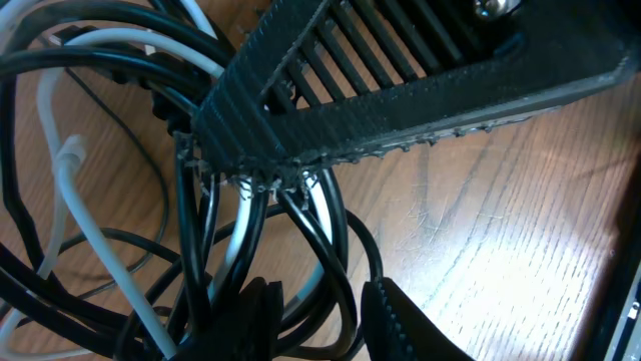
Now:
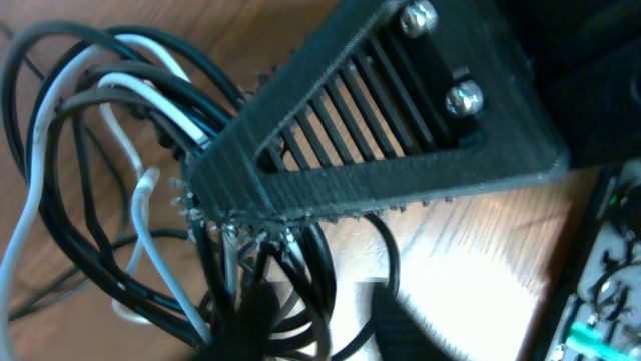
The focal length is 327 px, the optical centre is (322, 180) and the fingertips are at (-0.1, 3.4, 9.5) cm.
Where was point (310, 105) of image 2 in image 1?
[316, 38]
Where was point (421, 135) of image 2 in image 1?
[447, 53]
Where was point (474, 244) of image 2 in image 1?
[526, 200]
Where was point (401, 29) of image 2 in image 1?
out of view
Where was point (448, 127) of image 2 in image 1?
[479, 40]
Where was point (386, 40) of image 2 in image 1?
out of view
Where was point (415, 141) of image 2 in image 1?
[440, 61]
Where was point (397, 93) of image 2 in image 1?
[414, 6]
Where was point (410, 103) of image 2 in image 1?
[431, 16]
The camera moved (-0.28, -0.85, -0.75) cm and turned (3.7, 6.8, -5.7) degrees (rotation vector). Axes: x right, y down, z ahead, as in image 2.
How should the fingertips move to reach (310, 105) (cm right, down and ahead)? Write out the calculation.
Same point in image 1: (316, 38)
Lens distortion: small
With the camera's turn undone = (316, 38) rotated by (-3.7, -6.8, 5.7) degrees = (291, 60)
Parallax in y = 60 - 105 = -45 px
Pixels from centre = 60 - 180 = -120 px
Depth = (focal length · move down - pixels from centre · move ahead) / parallax = (327 · (-0.85) - (-120) · (-0.75)) / (-45) = (-277.95 - 90) / (-45) = -367.95 / (-45) = 8.2 cm
Right of the camera = (x - centre x) · depth / focal length = (310 - 322) · 8.2 / 327 = -0.3 cm
Down from the camera = (y - centre y) · depth / focal length = (105 - 180) · 8.2 / 327 = -1.9 cm
Offset = (right, down, depth) - fingertips = (-0.3, -1.9, 8.2) - (-0.1, 3.4, 9.5) = (-0.2, -5.3, -1.3) cm
Between the fingers? no
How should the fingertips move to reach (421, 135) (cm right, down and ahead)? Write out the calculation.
Same point in image 1: (447, 53)
Lens distortion: small
With the camera's turn undone = (447, 53) rotated by (-3.7, -6.8, 5.7) degrees = (412, 91)
Parallax in y = 91 - 135 = -44 px
Pixels from centre = 91 - 180 = -89 px
Depth = (focal length · move down - pixels from centre · move ahead) / parallax = (327 · (-0.85) - (-89) · (-0.75)) / (-44) = (-277.95 - 66.75) / (-44) = -344.7 / (-44) = 7.8 cm
Right of the camera = (x - centre x) · depth / focal length = (421 - 322) · 7.8 / 327 = 2.4 cm
Down from the camera = (y - centre y) · depth / focal length = (135 - 180) · 7.8 / 327 = -1.1 cm
Offset = (right, down, depth) - fingertips = (2.4, -1.1, 7.8) - (-0.1, 3.4, 9.5) = (2.5, -4.5, -1.7) cm
Between the fingers? no
